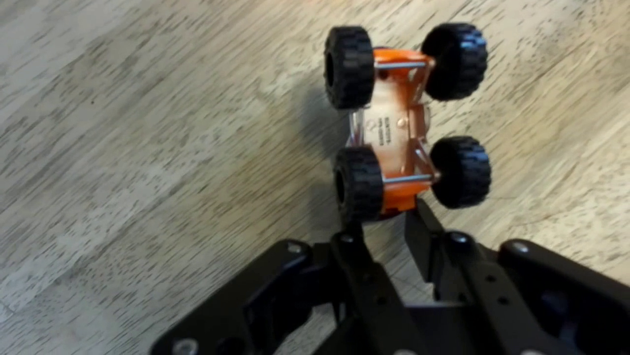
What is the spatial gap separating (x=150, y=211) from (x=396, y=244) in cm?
11.7

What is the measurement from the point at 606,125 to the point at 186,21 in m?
0.20

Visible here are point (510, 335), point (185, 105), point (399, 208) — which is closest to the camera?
point (510, 335)

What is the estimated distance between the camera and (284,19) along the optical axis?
0.15 m

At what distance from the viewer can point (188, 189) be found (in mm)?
165

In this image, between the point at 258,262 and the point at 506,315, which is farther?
the point at 258,262

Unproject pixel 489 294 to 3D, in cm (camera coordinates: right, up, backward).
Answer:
(4.4, -2.9, -9.1)

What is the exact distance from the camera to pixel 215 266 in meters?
0.17

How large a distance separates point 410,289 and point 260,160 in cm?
9.7

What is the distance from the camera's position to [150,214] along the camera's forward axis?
0.17m

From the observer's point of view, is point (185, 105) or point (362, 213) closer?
point (362, 213)

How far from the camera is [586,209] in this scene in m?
0.18

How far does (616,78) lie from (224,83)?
180mm

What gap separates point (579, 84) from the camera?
0.17 metres

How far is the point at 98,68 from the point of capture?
155 millimetres

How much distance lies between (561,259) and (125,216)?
0.570 ft

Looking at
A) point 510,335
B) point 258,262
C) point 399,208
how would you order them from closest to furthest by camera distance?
1. point 510,335
2. point 258,262
3. point 399,208

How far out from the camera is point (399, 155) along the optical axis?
0.14 meters

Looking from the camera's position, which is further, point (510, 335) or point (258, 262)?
point (258, 262)

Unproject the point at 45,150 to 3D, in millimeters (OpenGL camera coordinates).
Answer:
(-120, 13, -159)

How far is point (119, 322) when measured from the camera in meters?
0.17

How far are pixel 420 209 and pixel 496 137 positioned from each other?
0.174 feet

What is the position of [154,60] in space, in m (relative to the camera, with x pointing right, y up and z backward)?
(-0.070, 0.051, -0.155)
